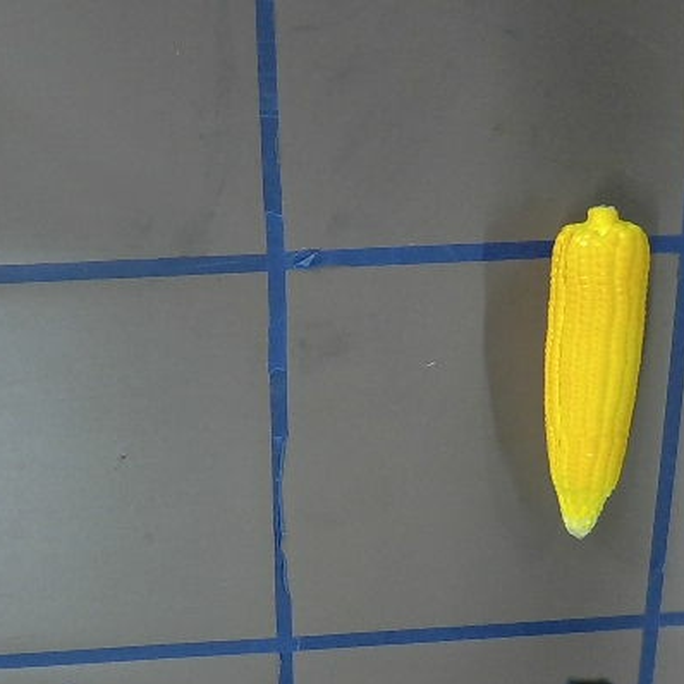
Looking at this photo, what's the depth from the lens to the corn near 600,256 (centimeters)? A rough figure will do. 41
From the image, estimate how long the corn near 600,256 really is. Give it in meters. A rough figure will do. 0.19
